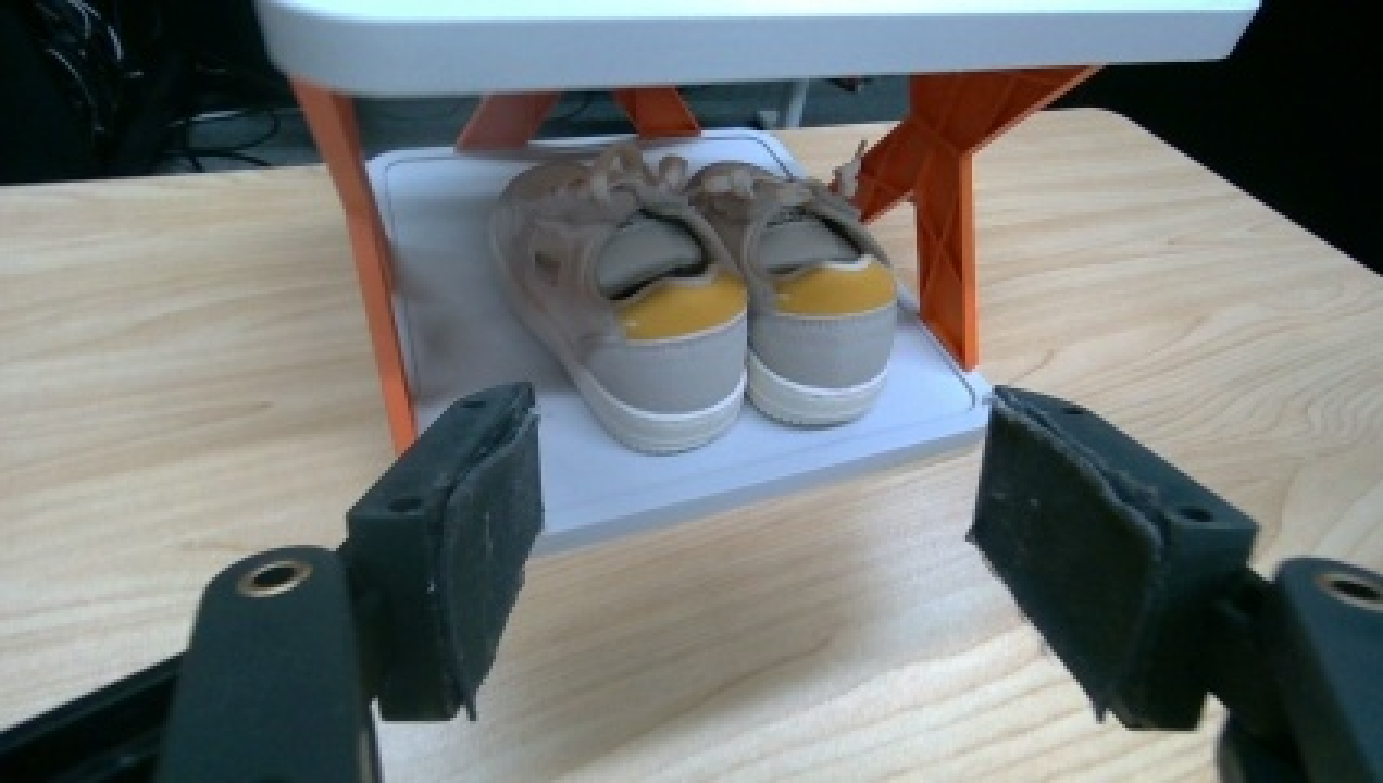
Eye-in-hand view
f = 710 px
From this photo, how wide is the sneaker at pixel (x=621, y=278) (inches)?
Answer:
3.0 inches
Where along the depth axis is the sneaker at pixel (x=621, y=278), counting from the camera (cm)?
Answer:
24.5 centimeters
